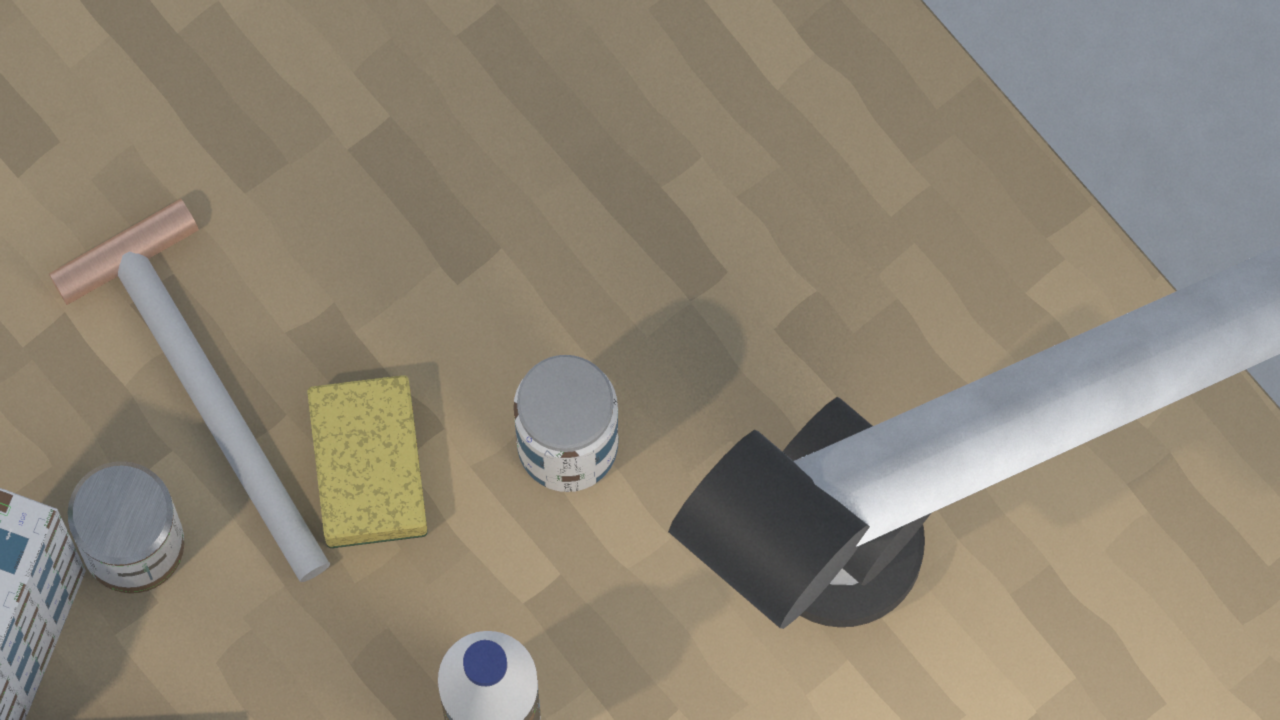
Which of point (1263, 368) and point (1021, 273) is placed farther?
point (1263, 368)

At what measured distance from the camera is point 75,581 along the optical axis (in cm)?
407.2

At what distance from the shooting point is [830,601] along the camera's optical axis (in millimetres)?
4058

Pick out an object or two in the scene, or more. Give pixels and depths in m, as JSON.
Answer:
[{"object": "sponge", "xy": [367, 461], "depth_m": 4.081}, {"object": "can", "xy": [126, 527], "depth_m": 3.994}]

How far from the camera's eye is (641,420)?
4.126 m

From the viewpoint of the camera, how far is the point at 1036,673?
160.67 inches

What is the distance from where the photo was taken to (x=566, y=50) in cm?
419.3

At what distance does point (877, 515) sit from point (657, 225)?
0.508 metres

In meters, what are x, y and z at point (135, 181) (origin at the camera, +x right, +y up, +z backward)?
(-0.369, 0.130, -4.169)

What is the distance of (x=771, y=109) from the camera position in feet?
13.720

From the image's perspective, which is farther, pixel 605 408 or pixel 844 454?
pixel 605 408

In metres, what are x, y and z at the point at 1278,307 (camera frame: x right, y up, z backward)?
(0.431, 0.035, -3.853)

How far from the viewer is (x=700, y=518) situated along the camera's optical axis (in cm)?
368.1

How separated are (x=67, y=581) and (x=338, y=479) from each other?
0.206 m

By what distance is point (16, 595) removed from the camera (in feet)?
12.740

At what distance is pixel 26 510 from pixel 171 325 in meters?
0.267

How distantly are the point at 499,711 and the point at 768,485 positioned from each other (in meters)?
0.331
